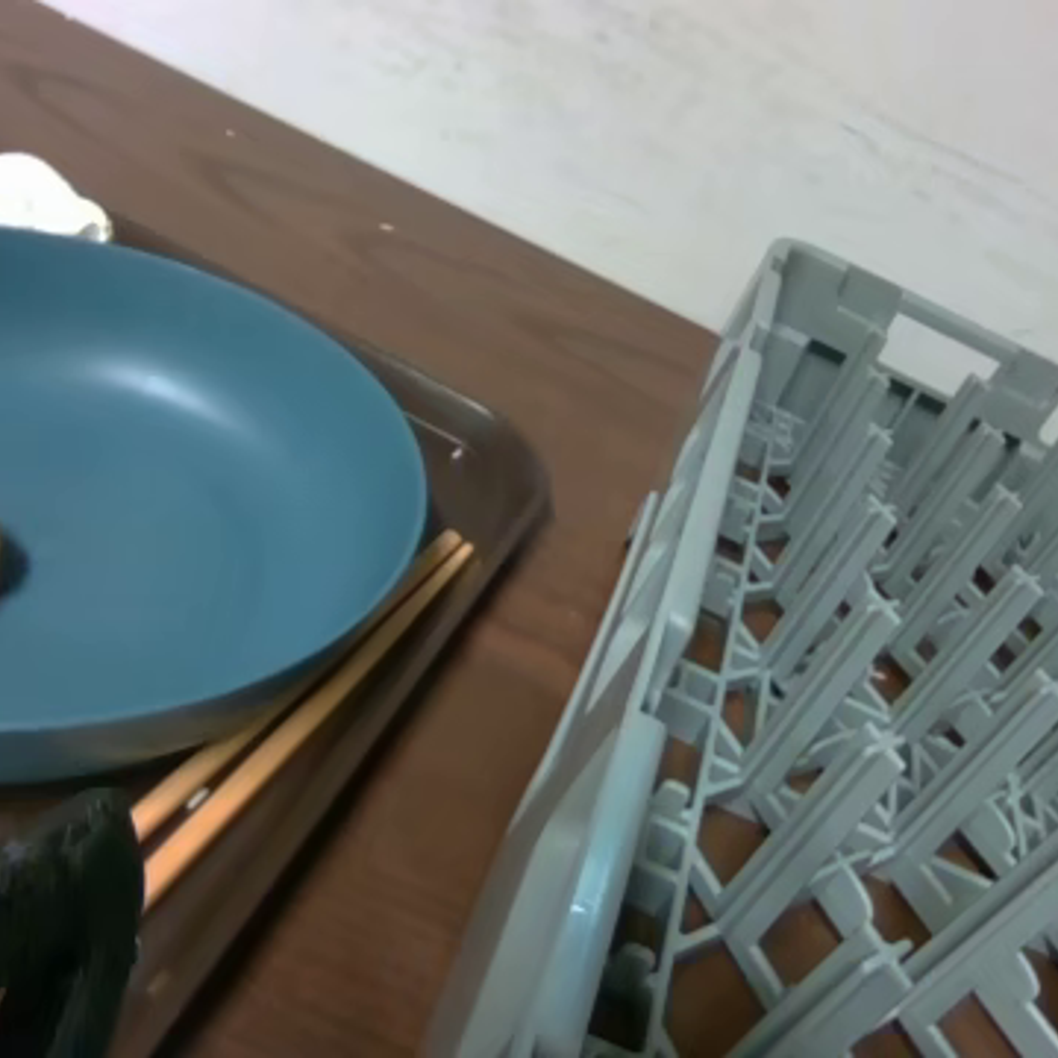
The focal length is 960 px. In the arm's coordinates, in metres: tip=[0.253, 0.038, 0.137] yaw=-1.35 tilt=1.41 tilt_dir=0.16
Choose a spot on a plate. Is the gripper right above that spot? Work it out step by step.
Plate: pixel (45, 371)
Spot straight below the gripper: below the picture
Error right in the picture ≈ -0.166 m
Error up in the picture ≈ 0.227 m
Picture right, in the arm's axes = (cos(yaw), sin(yaw)) = (cos(-1.35), sin(-1.35)) = (0.219, -0.976)
Picture up, in the arm's axes = (-sin(yaw), cos(yaw)) = (0.976, 0.219)
Move = error right × picture right + error up × picture up = -0.166 × (0.219, -0.976) + 0.227 × (0.976, 0.219) = (0.185, 0.212) m
New position = tip + move = (0.253, 0.038) + (0.185, 0.212) = (0.438, 0.250) m
Distance to move = √(0.185² + 0.212²) = 0.281 m
Lined up (within 0.02 m)? 0.281 ≥ 0.02, so no
